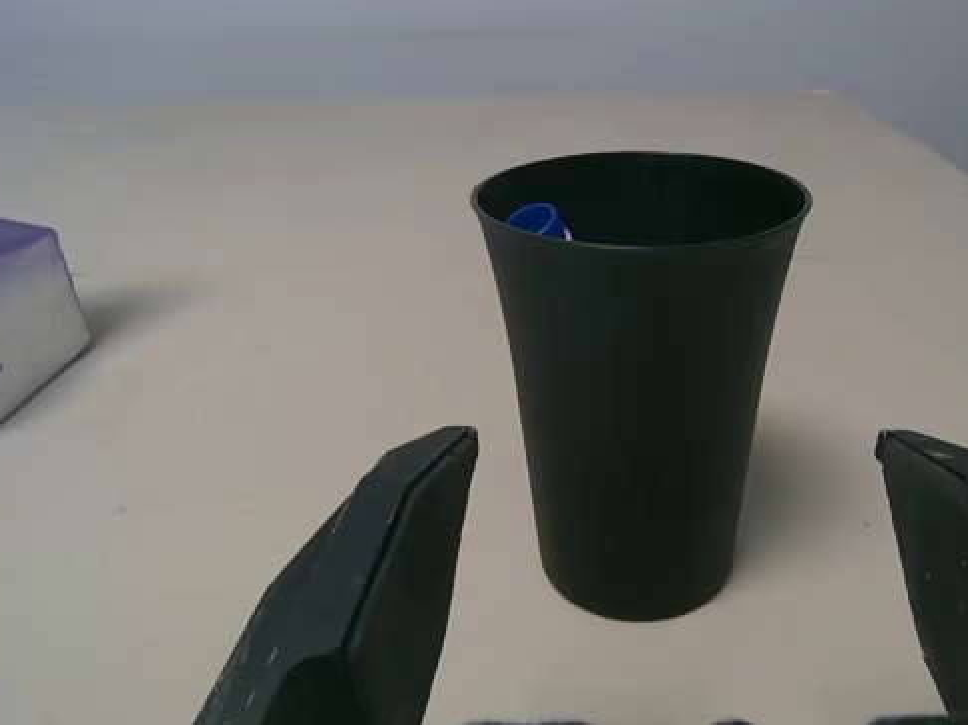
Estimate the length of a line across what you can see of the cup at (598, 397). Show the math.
Real size ≈ 13.3 cm
Endpoints: (556, 589), (652, 153)
Apparent size = sqrt((652 - 556)^2 + (589 - 153)^2) = 446 px
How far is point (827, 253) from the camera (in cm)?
49.2
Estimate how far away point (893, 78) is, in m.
1.390
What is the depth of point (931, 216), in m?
0.564
